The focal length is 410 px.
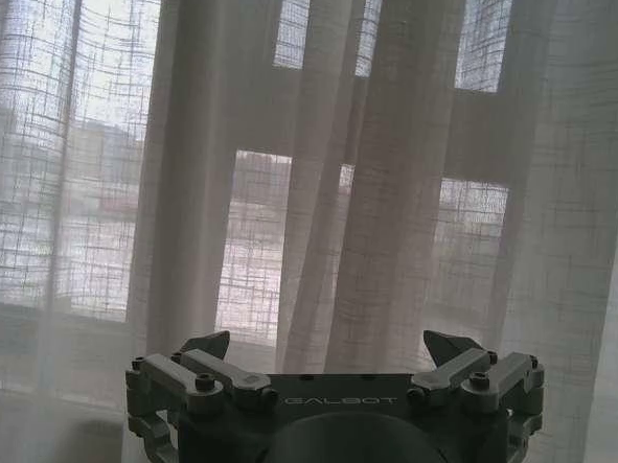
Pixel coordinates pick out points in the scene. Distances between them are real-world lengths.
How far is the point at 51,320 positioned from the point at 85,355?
0.059 metres

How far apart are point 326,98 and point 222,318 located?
0.279m

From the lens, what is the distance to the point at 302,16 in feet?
1.569

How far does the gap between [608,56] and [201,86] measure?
1.370 feet

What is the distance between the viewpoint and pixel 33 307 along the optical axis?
1.488 ft

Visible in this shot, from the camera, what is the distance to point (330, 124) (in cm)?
43.6

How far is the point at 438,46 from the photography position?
43.8 centimetres

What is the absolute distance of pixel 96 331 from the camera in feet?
1.629

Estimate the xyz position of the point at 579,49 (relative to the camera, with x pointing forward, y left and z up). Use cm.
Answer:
(41.9, -27.1, 18.2)

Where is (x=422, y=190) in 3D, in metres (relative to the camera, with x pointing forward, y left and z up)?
(0.436, -0.119, 0.042)

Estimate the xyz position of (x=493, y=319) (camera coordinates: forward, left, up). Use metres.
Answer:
(0.427, -0.191, -0.092)

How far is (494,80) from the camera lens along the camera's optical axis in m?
0.429

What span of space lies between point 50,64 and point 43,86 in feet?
0.083

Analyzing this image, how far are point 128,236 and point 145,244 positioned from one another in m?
0.087

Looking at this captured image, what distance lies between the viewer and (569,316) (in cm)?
41.8

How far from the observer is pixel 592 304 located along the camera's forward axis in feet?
1.361

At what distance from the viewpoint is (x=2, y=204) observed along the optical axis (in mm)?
441

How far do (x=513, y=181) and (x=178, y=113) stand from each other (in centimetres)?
36.0
